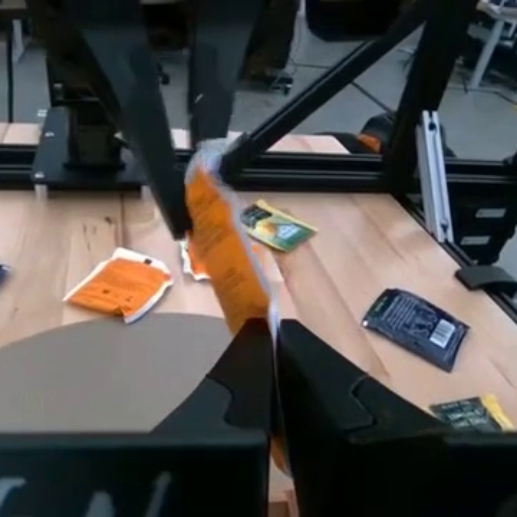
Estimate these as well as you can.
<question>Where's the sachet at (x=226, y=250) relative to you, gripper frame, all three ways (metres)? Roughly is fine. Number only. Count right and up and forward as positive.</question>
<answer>-0.01, 0.02, 0.01</answer>
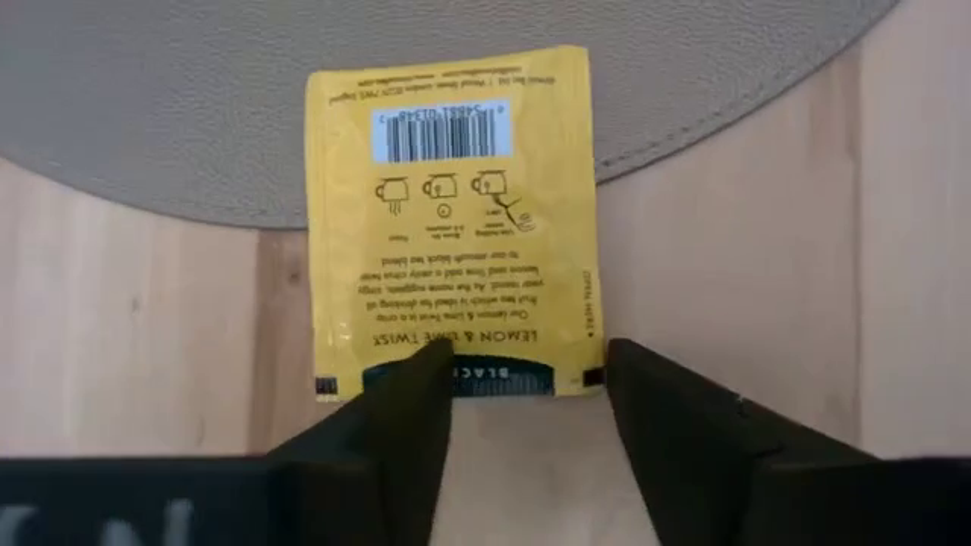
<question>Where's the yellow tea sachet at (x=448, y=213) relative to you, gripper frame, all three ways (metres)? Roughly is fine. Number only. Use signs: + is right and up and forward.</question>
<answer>-0.02, 0.03, 0.00</answer>
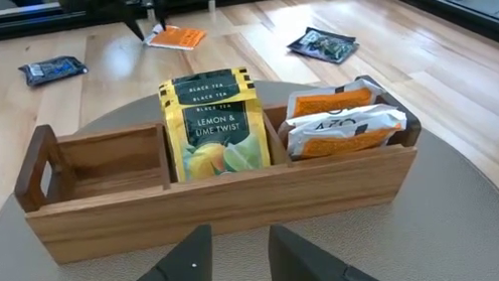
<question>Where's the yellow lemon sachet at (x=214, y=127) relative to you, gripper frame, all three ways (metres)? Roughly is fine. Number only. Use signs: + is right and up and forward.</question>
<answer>-0.01, 0.01, 0.13</answer>
